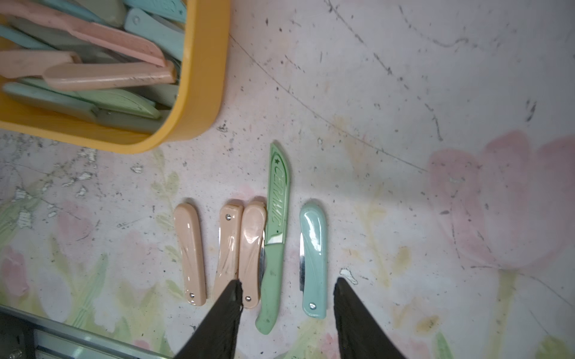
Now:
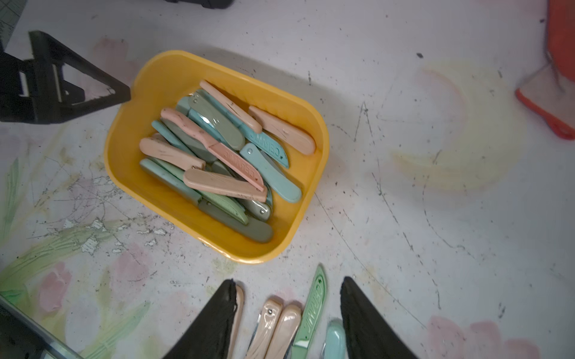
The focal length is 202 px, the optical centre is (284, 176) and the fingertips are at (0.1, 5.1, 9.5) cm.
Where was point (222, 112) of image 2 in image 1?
out of view
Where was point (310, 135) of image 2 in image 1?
out of view
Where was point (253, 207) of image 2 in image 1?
[165, 97]
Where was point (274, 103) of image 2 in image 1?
out of view
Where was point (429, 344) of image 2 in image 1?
[432, 189]
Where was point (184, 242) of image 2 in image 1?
[114, 178]
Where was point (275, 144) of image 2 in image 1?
out of view
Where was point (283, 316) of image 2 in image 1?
[245, 216]
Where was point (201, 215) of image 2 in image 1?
[106, 129]
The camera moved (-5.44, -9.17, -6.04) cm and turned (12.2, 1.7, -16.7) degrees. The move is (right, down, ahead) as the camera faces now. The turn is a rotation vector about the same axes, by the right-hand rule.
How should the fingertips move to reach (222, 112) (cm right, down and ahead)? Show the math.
Same point in image 1: out of view, so can't triangulate
Depth by eye ≈ 27.4 cm
Right of the camera ≈ -8.5 cm
Down from the camera ≈ -8.1 cm
From the fingertips = (right, down, depth) - fingertips = (-8.5, -8.1, 27.4) - (0.1, 5.1, 9.5) = (-8.6, -13.2, 17.9) cm
Is that point where the fingertips would close? no
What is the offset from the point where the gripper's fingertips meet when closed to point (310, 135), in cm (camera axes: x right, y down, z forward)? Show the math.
Same point in image 1: out of view, so can't triangulate
Depth by eye ≈ 24.8 cm
Right of the camera ≈ 3.2 cm
Down from the camera ≈ -4.7 cm
From the fingertips = (right, down, depth) - fingertips = (3.2, -4.7, 24.8) - (0.1, 5.1, 9.5) = (3.1, -9.8, 15.3) cm
Is that point where the fingertips would close? no
